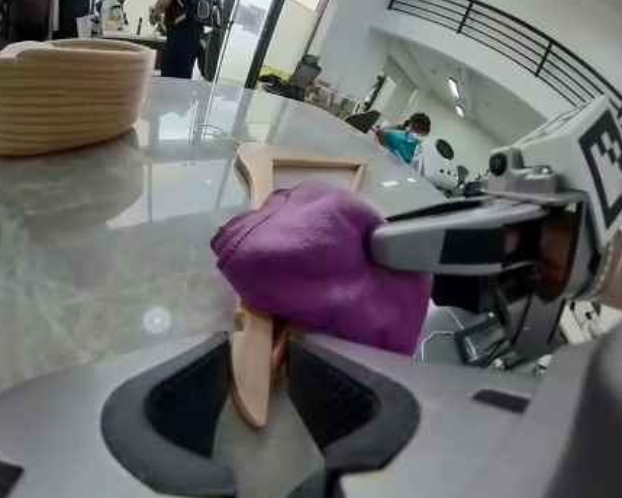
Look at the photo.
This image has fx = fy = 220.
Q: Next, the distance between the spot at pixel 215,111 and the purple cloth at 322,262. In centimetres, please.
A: 36.0 cm.
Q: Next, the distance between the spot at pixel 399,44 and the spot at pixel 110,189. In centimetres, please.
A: 623.0 cm.
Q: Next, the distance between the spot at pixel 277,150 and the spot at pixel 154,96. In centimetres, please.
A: 25.6 cm.
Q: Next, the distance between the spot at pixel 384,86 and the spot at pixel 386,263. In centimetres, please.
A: 714.1 cm.
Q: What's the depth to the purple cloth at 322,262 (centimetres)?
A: 12.0 cm.
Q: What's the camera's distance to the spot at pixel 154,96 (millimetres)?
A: 261 mm.
